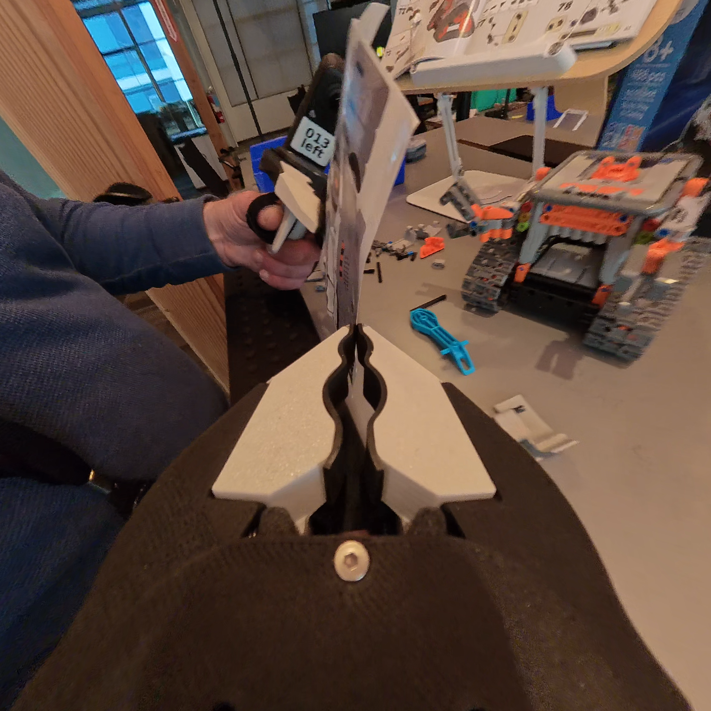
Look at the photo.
- How far is pixel [440, 344] beyond pixel [81, 661] as seen from the camera? Tell me briefly.
- Roughly 10.1 in.
- How far is pixel [624, 18] beyond pixel [90, 324] as seen from the camera? Tell me briefly.
- Roughly 2.5 in.
- How far is pixel [683, 383] beyond pixel [326, 507] as seen from the camera? Tell me briefly.
- Roughly 1.3 in.
